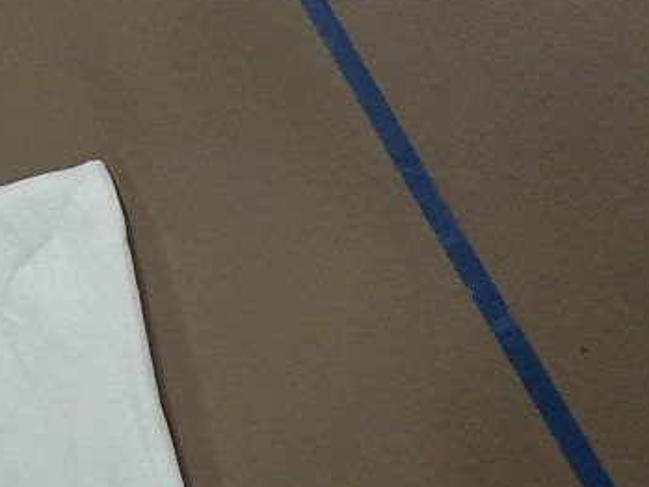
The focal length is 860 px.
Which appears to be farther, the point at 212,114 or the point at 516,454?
the point at 212,114

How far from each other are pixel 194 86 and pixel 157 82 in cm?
2.0

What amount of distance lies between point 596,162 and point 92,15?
238 millimetres

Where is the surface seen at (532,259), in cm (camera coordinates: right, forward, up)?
(7.7, 33.1, -0.5)

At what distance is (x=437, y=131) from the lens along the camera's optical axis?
34.2 centimetres

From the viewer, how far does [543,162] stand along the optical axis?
1.077 feet

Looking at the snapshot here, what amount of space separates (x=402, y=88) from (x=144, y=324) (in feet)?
0.522

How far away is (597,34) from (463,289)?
0.350ft

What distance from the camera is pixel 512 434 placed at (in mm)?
336

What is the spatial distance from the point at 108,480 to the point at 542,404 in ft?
0.651

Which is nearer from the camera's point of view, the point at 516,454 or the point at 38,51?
the point at 516,454

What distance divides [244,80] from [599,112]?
0.146 m

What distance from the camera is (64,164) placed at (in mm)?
409

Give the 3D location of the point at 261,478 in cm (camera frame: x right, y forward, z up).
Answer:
(-2.7, 37.5, -10.0)

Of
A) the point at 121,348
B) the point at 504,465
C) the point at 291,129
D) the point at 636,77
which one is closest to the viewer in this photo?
the point at 636,77

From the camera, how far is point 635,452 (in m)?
0.322

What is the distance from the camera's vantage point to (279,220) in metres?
0.368

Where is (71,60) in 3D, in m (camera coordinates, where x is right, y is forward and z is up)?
(-0.123, 0.405, 0.089)

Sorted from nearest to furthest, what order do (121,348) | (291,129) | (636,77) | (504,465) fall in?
(636,77), (504,465), (291,129), (121,348)

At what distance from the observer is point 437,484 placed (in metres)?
0.347

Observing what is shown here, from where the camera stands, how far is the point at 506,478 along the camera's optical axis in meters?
0.338

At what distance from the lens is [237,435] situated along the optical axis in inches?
14.90

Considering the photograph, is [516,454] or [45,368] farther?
[45,368]
